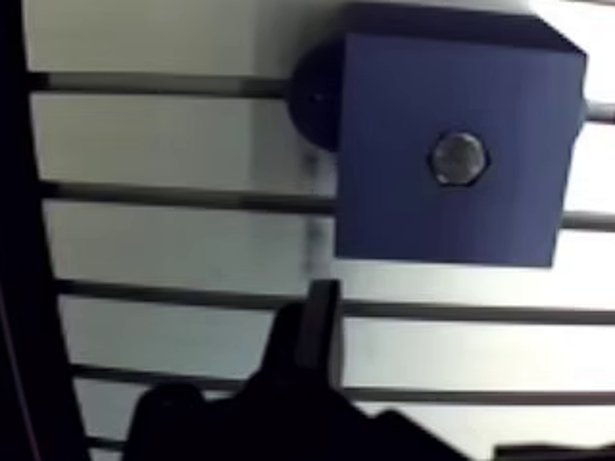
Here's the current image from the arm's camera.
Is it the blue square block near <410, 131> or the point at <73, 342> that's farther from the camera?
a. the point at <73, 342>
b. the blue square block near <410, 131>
a. the point at <73, 342>
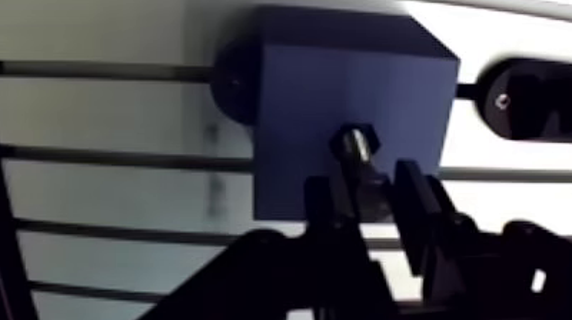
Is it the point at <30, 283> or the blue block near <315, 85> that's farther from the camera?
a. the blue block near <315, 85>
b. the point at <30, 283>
b. the point at <30, 283>
